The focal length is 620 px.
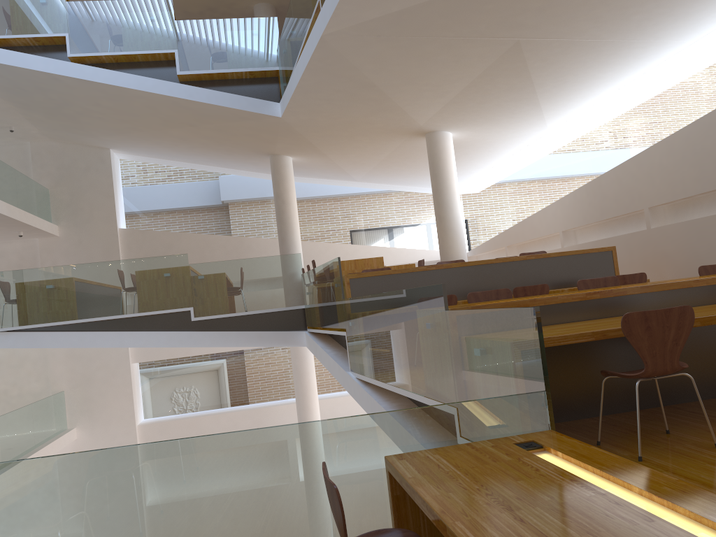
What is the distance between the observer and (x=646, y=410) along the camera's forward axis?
12.9 feet

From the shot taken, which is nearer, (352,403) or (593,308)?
(593,308)

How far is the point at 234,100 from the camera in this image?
9138 millimetres

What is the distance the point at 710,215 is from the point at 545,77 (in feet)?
8.06

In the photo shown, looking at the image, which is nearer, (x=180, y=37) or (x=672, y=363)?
(x=672, y=363)

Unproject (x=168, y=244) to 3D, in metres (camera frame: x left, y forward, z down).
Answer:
(4.01, 13.15, -0.51)

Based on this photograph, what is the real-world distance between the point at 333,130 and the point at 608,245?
4.49 m

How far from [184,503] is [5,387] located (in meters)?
11.8

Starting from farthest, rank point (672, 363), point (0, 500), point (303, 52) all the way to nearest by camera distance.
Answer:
point (303, 52) → point (672, 363) → point (0, 500)

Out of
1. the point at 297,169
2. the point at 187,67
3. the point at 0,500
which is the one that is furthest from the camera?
the point at 297,169

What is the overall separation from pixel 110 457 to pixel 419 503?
134 centimetres

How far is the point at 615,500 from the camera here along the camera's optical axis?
1.80 meters

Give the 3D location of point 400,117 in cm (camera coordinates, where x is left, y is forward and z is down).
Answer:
(-62, 914, -222)

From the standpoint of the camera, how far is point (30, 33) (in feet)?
28.7

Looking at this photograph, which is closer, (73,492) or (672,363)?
(73,492)

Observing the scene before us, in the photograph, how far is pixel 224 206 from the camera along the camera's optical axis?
13.6m

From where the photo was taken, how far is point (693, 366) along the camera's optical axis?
13.2 feet

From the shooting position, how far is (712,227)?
666cm

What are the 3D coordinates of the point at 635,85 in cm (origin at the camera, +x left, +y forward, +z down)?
(-352, 785, -232)

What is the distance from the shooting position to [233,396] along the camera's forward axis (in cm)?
1337

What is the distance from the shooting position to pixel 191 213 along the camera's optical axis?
1351 cm

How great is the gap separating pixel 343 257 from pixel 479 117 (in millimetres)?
5465

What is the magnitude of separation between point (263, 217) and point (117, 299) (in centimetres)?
550
